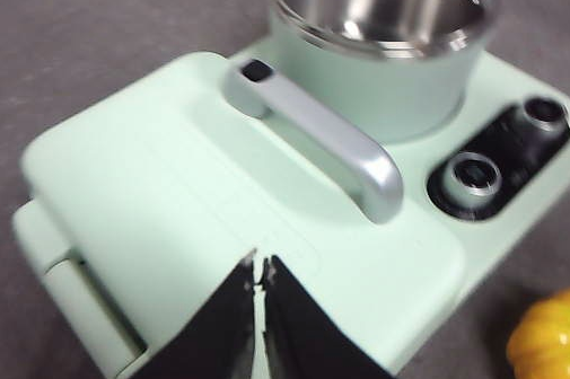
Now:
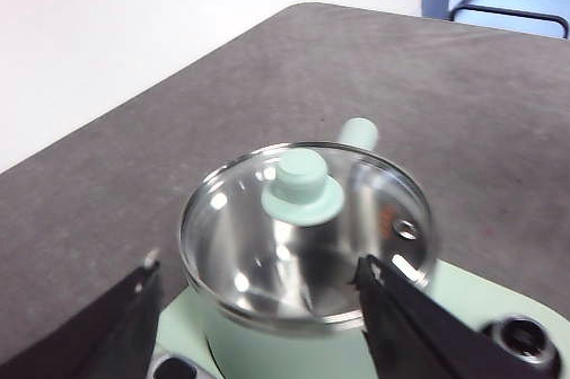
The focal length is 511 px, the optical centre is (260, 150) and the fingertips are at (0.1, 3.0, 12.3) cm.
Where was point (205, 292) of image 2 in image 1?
[290, 18]
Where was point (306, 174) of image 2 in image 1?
out of view
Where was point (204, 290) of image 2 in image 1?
[290, 16]
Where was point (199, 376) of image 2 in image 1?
[277, 74]
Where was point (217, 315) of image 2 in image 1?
[296, 41]
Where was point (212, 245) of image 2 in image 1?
out of view
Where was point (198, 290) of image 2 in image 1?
[283, 19]
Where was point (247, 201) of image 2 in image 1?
out of view
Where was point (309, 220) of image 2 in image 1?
out of view
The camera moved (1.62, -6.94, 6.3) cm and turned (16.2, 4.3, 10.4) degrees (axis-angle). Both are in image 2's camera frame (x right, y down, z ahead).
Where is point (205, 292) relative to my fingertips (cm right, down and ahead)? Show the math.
Same point in image 1: (290, 18)
Lens distortion: small
Without the rotation = (290, 18) rotated by (-16.2, -4.3, -10.4) degrees = (241, 165)
Disparity in y = 165 - 292 = -127 px
Pixels from centre = 165 - 150 = 15 px
Depth = (focal length * move down - pixels from centre * move ahead) / disparity = (511 * (-6.94) - 15 * 6.3) / (-127) = (-3546.34 - 94.5) / (-127) = -3640.84 / (-127) = 28.7 cm
Right of the camera = (x - centre x) * depth / focal length = (205 - 260) * 28.7 / 511 = -3.1 cm
Down from the camera = (y - centre y) * depth / focal length = (292 - 150) * 28.7 / 511 = 8.0 cm
Offset = (right, down, depth) - fingertips = (-3.1, 8.0, 28.7) - (0.1, 3.0, 12.3) = (-3.2, 5.0, 16.4) cm
Between the fingers? no
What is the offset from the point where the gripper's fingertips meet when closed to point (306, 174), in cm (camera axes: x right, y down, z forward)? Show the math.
Same point in image 1: out of view, so can't triangulate
Estimated depth ~ 29.3 cm
Right of the camera = (x - centre x) * depth / focal length = (306 - 260) * 29.3 / 511 = 2.6 cm
Down from the camera = (y - centre y) * depth / focal length = (174 - 150) * 29.3 / 511 = 1.4 cm
Offset = (right, down, depth) - fingertips = (2.6, 1.4, 29.3) - (0.1, 3.0, 12.3) = (2.5, -1.6, 17.0) cm
Between the fingers? no
